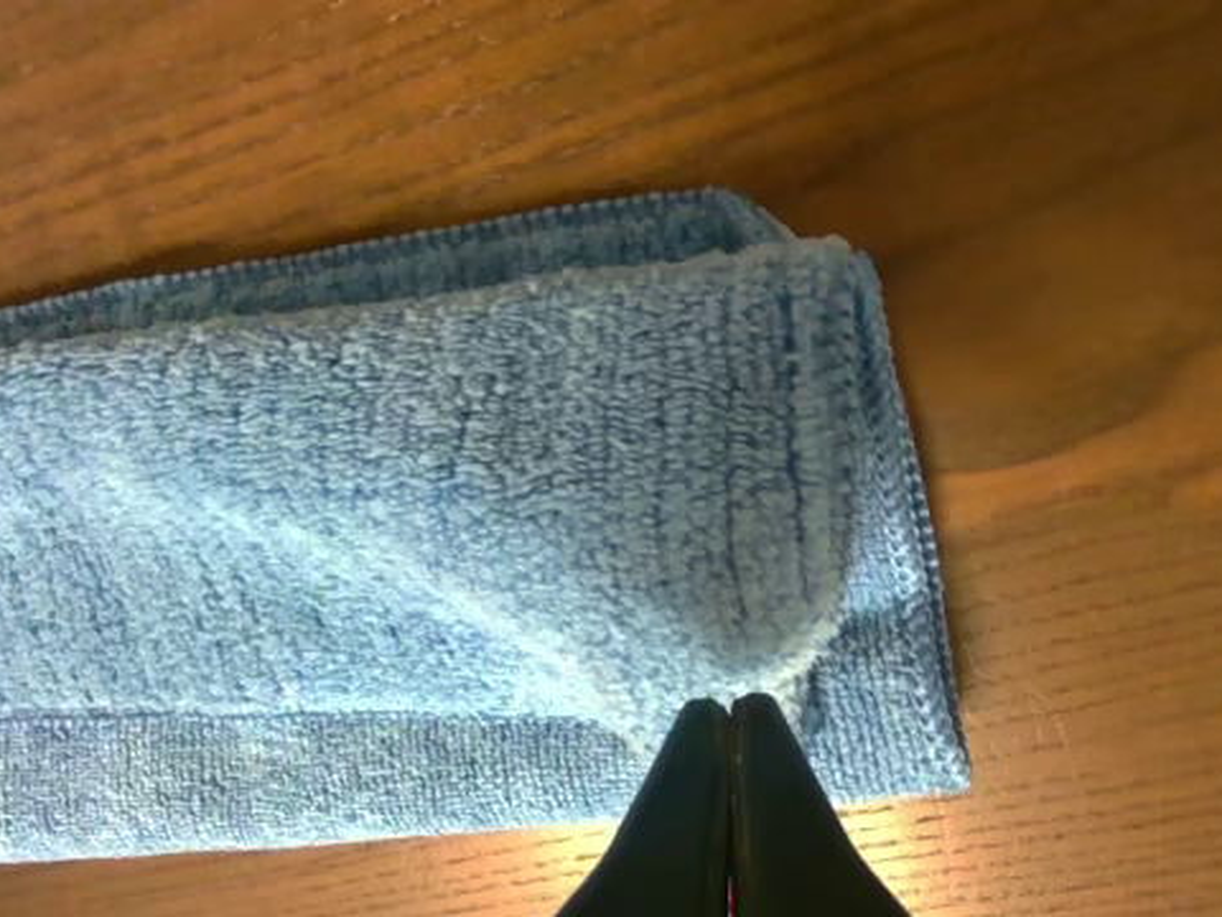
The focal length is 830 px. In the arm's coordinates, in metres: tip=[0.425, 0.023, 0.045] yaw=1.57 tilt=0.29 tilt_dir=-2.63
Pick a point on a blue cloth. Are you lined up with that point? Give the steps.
Blue cloth: at (395, 505)
Going straight down, the gripper lands at: (740, 674)
Offset right in the picture ≈ -0.052 m
Offset up in the picture ≈ 0.022 m
Picture right, in the arm's axes = (cos(yaw), sin(yaw)) = (cos(1.57), sin(1.57)) = (0.001, 1.000)
Picture up, in the arm's axes = (-sin(yaw), cos(yaw)) = (-1.000, 0.001)
Move = offset right * picture right + offset up * picture up = -0.052 * (0.001, 1.000) + 0.022 * (-1.000, 0.001) = (-0.022, -0.052) m
New position = tip + move = (0.425, 0.023) + (-0.022, -0.052) = (0.403, -0.029) m
Distance to move = sqrt((-0.022)^2 + (-0.052)^2) = 0.056 m
Lined up (within 0.02 m)? 0.056 >= 0.02, so no
